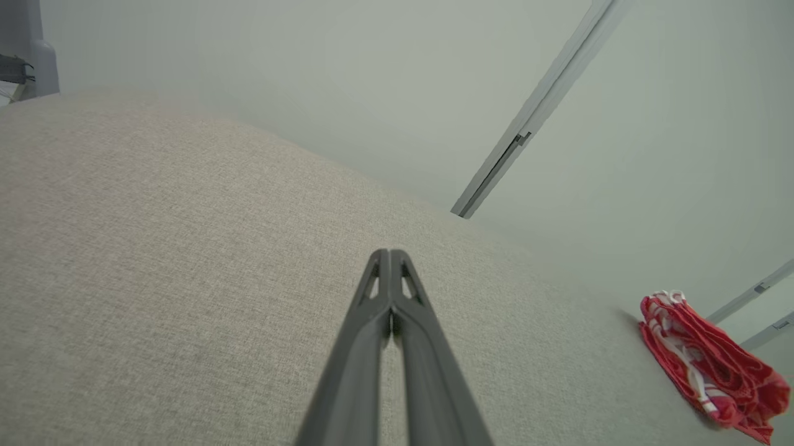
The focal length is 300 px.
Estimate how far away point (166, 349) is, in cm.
16.0
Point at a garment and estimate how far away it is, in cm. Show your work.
Pixel: (708, 365)
Edge pixels: (684, 397), (731, 340)
Apparent span = √((731 - 684)² + (397 - 340)²) = 74 px
Actual span ≈ 9.2 cm
Distance from the camera = focal length · actual span / apparent span = 300 · 9.2 / 74 = 37.3 cm
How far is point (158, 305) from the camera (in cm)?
17.4
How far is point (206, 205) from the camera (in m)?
0.25
